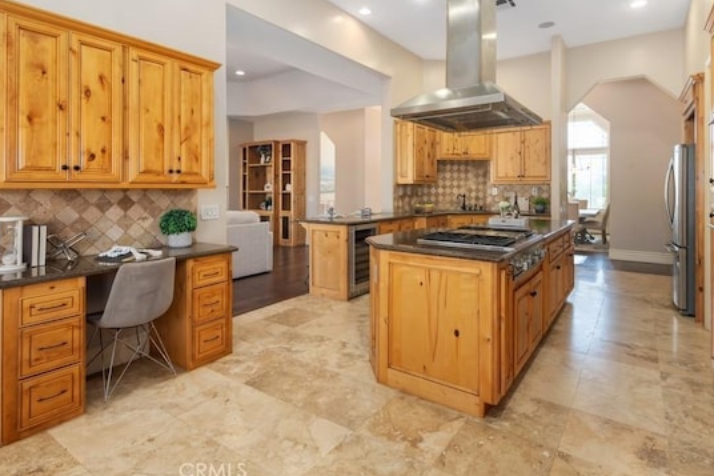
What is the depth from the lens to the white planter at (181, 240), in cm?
301.2
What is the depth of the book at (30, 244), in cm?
230.5
